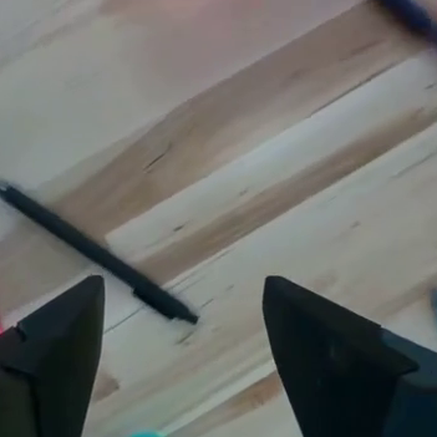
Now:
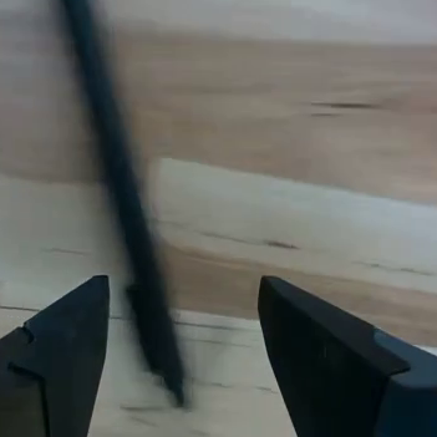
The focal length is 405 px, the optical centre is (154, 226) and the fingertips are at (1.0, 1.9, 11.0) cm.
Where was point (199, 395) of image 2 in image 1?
[203, 311]
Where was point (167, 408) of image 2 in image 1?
[195, 329]
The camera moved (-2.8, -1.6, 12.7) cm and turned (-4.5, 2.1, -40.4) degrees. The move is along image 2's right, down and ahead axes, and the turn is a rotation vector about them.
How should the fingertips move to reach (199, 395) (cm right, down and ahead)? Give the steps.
Same point in image 1: (203, 311)
Lens distortion: small
Without the rotation = (203, 311) rotated by (4.5, -2.1, 40.4) degrees = (134, 287)
Disparity in y = 287 - 395 = -108 px
Pixels from centre = 287 - 226 = 61 px
Depth = (focal length · move down - pixels from centre · move ahead) / disparity = (405 · (-1.6) - 61 · 12.7) / (-108) = (-648 - 774.7) / (-108) = -1422.7 / (-108) = 13.2 cm
Right of the camera = (x - centre x) · depth / focal length = (199 - 154) · 13.2 / 405 = 1.5 cm
Down from the camera = (y - centre y) · depth / focal length = (395 - 226) · 13.2 / 405 = 5.5 cm
Offset = (right, down, depth) - fingertips = (1.5, 5.5, 13.2) - (1.0, 1.9, 11.0) = (0.5, 3.6, 2.2) cm
Is that point where the fingertips would close? no
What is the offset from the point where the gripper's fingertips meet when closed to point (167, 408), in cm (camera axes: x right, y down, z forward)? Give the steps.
Same point in image 1: (195, 329)
Lens distortion: small
Without the rotation = (195, 329) rotated by (4.5, -2.1, 40.4) degrees = (116, 295)
Disparity in y = 295 - 408 = -113 px
Pixels from centre = 295 - 226 = 69 px
Depth = (focal length · move down - pixels from centre · move ahead) / disparity = (405 · (-1.6) - 69 · 12.7) / (-113) = (-648 - 876.3) / (-113) = -1524.3 / (-113) = 13.5 cm
Right of the camera = (x - centre x) · depth / focal length = (167 - 154) · 13.5 / 405 = 0.4 cm
Down from the camera = (y - centre y) · depth / focal length = (408 - 226) · 13.5 / 405 = 6.1 cm
Offset = (right, down, depth) - fingertips = (0.4, 6.1, 13.5) - (1.0, 1.9, 11.0) = (-0.6, 4.2, 2.5) cm
Is that point where the fingertips would close? no
